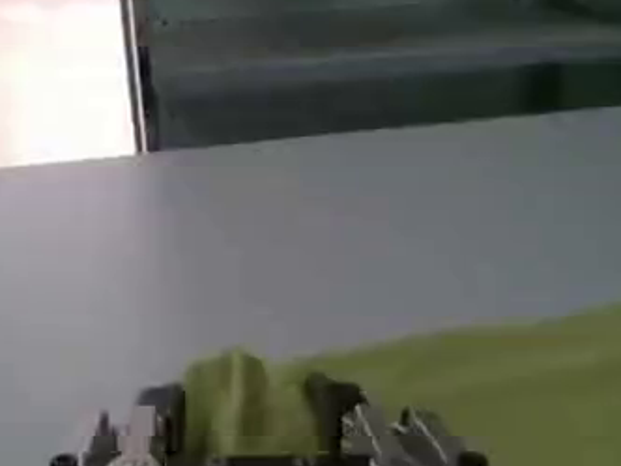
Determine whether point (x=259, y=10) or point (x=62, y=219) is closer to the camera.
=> point (x=62, y=219)
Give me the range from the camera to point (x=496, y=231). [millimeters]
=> 355mm
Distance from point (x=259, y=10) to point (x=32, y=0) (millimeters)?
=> 539mm
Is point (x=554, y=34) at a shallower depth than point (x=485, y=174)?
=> no
